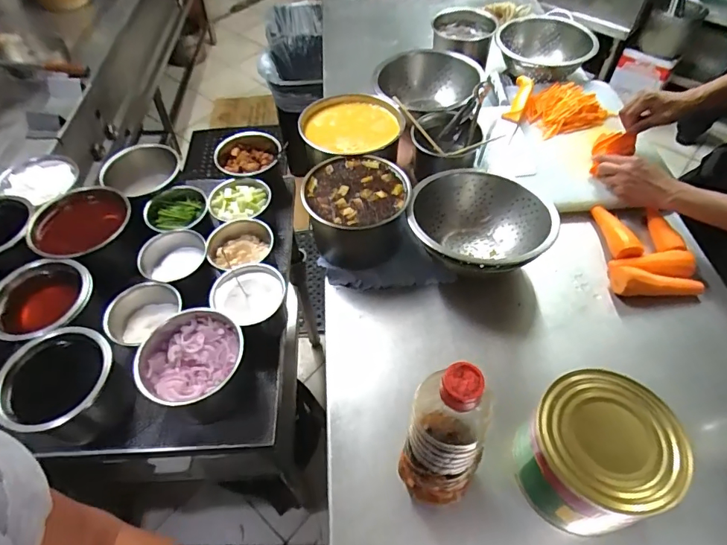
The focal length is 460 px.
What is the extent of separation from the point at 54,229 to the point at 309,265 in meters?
0.95

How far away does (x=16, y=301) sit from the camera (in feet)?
2.51

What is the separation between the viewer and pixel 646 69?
214.0 cm

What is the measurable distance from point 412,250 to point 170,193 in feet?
1.68

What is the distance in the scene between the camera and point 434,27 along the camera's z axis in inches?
44.28

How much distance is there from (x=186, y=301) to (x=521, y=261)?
0.58 m

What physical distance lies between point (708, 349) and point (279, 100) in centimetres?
173.1

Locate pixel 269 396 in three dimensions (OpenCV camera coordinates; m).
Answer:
(-0.157, 0.206, 0.761)

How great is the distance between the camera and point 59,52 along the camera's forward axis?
1.55 metres

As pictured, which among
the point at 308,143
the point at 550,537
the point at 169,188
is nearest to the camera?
the point at 550,537

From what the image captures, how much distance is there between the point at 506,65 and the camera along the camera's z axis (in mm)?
1132

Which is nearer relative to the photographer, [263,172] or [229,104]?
[263,172]

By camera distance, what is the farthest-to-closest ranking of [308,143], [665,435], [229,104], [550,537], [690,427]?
[229,104], [308,143], [690,427], [550,537], [665,435]

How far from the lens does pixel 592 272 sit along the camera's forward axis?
782 millimetres

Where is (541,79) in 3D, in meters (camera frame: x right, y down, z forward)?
(0.409, -0.445, 1.053)

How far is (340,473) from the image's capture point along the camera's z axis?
59.7 centimetres

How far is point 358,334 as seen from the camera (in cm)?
72.6

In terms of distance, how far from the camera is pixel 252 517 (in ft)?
4.20

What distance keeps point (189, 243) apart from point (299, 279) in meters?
0.43

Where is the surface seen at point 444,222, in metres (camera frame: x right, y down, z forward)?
(0.148, -0.092, 0.835)

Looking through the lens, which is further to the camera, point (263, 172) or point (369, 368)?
point (263, 172)

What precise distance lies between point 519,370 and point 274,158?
0.64 m

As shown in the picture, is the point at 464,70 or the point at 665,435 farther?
the point at 464,70
